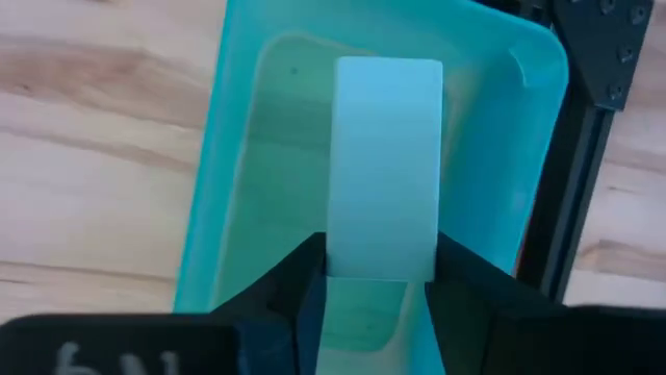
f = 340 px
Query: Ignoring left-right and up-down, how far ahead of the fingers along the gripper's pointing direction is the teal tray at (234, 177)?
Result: Roughly 7.2 centimeters ahead of the tips.
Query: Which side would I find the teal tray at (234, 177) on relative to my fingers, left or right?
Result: Left, that's it.
